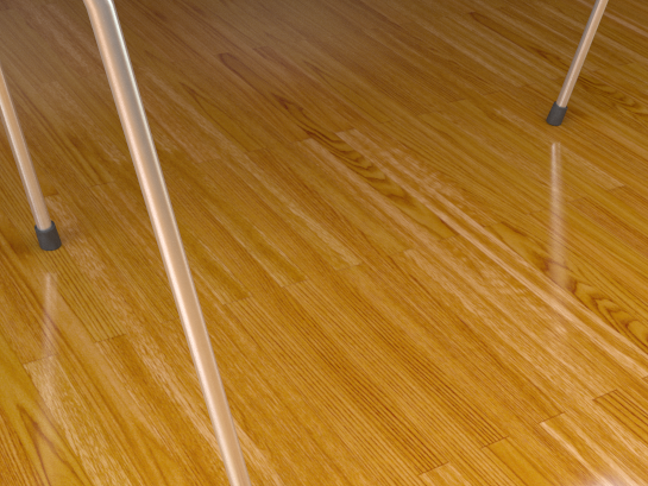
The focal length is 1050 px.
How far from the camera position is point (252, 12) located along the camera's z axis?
1401mm

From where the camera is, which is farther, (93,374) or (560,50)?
(560,50)

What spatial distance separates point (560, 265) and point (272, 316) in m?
0.26

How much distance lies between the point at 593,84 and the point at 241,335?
0.64 metres

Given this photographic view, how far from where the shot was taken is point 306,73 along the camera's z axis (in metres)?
1.25

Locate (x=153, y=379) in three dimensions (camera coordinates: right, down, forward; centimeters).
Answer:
(-12, 10, 77)

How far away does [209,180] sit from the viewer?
1022 millimetres

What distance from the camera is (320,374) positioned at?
0.78m

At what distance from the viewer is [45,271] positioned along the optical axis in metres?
0.88

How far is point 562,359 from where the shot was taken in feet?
2.65

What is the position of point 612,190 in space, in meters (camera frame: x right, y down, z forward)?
(0.29, -0.05, 1.04)

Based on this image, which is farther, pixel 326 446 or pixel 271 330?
pixel 271 330

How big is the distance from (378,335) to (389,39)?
618mm

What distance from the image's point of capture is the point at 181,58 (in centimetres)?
126

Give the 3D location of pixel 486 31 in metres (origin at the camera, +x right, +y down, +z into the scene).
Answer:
(0.21, -0.28, 1.39)

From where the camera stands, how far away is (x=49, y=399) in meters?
0.75

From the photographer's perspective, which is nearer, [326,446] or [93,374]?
[326,446]

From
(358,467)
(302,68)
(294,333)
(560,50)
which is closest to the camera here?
(358,467)

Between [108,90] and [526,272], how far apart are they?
0.52 metres

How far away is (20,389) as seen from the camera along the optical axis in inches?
29.8

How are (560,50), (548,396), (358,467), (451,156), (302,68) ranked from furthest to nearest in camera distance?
1. (560,50)
2. (302,68)
3. (451,156)
4. (548,396)
5. (358,467)

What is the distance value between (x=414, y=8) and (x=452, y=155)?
0.42 metres

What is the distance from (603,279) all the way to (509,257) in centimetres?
8
